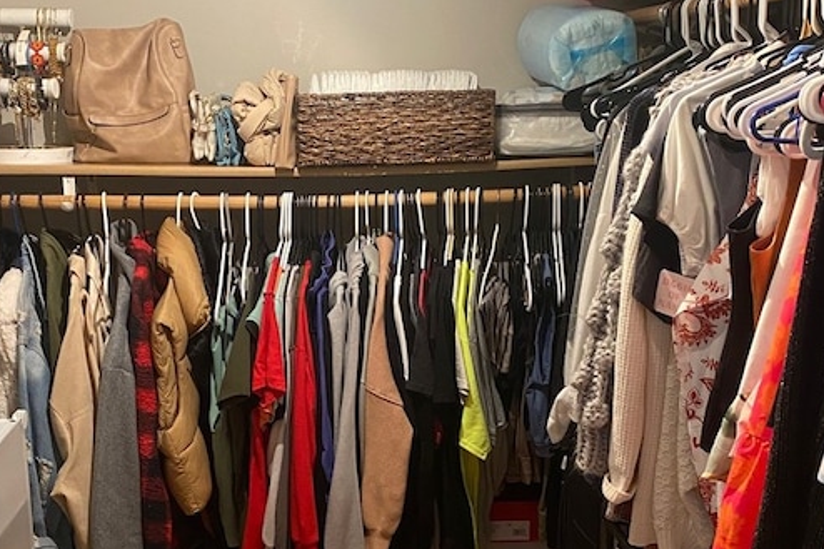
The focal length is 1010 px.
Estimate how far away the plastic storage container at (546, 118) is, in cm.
246.5
